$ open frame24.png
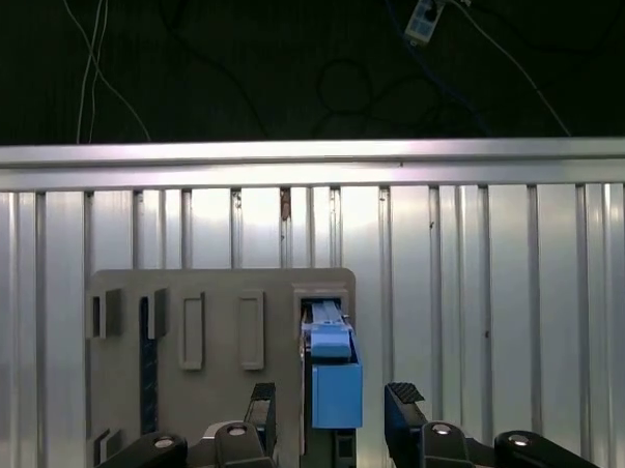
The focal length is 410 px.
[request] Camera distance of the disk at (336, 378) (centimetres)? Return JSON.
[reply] {"answer_cm": 16.7}
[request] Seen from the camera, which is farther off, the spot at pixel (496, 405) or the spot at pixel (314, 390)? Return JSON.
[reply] {"answer": "spot at pixel (496, 405)"}
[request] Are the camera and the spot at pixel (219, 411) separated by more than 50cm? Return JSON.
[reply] {"answer": false}
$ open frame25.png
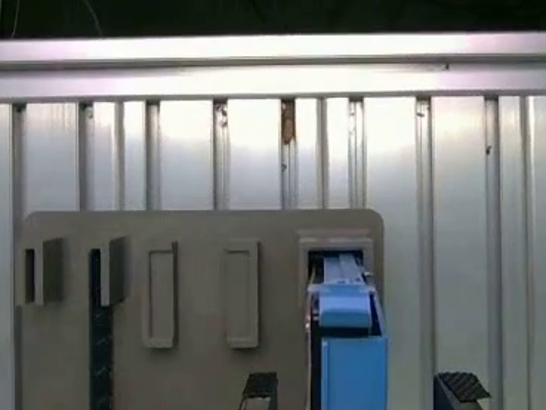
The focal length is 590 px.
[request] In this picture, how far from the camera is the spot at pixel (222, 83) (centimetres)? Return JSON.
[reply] {"answer_cm": 34.5}
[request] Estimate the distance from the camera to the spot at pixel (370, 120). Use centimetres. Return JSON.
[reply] {"answer_cm": 33.7}
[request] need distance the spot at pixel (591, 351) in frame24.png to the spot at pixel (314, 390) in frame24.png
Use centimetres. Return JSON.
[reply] {"answer_cm": 27.4}
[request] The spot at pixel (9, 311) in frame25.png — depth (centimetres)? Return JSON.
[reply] {"answer_cm": 35.9}
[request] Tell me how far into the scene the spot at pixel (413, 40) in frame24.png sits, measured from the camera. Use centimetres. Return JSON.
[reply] {"answer_cm": 117.5}
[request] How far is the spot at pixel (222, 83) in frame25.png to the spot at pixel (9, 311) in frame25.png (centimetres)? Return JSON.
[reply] {"answer_cm": 18.3}
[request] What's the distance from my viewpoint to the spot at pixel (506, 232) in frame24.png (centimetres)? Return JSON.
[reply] {"answer_cm": 33.1}
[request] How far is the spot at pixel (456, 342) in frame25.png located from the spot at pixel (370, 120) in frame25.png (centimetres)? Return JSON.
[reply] {"answer_cm": 13.8}
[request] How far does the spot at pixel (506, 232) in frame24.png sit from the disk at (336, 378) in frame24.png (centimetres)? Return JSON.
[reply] {"answer_cm": 22.7}
